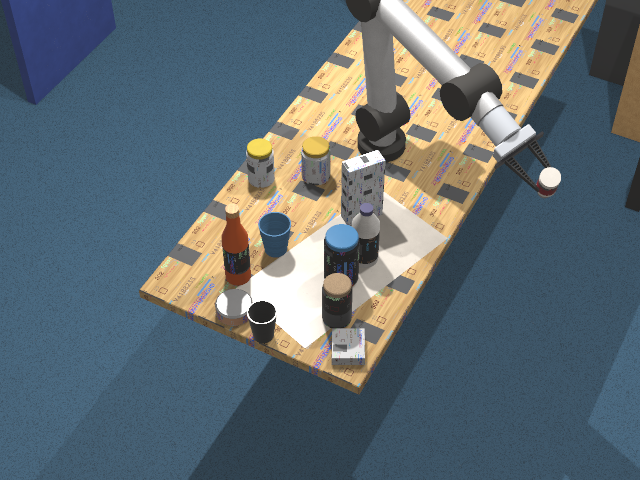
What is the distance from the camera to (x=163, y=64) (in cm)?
427.7

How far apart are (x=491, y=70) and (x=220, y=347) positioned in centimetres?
134.8

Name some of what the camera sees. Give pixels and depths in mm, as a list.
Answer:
- jar (260, 163): 2734 mm

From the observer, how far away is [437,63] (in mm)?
2493

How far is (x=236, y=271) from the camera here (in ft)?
8.40

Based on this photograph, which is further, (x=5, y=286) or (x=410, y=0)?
(x=5, y=286)

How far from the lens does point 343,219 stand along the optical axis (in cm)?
273.2

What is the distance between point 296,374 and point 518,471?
70.3cm

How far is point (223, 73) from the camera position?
13.915 feet

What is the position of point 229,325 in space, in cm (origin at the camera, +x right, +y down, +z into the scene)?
(-20.3, 19.2, 251.9)

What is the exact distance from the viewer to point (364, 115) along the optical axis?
2.79m

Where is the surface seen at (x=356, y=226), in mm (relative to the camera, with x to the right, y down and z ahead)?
(83, -31, 2547)

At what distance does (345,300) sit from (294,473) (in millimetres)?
869

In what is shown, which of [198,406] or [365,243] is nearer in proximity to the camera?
[365,243]

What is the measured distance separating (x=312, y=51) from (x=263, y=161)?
1684 millimetres

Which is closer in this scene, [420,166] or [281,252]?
[281,252]

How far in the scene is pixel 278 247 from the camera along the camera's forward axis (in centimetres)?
262.1

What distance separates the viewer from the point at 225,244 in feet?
8.21
